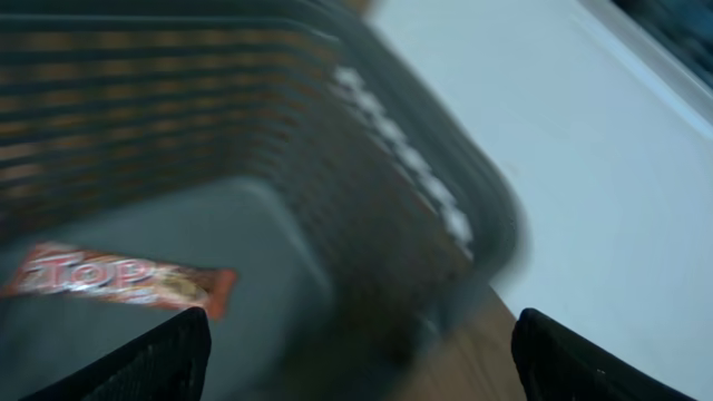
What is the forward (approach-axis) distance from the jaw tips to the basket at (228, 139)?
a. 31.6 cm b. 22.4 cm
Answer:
a
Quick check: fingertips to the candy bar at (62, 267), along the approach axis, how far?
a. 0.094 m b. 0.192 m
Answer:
b
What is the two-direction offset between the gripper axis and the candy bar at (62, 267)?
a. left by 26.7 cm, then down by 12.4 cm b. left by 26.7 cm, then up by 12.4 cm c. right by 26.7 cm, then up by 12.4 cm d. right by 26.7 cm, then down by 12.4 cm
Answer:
a
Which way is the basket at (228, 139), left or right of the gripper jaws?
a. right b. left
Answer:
b
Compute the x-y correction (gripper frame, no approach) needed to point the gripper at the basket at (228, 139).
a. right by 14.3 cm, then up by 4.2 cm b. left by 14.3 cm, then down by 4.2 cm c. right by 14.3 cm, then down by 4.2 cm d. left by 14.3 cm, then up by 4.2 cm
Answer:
b
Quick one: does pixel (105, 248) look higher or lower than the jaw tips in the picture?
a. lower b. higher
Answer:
b
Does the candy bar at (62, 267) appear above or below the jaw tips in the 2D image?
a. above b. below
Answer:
a
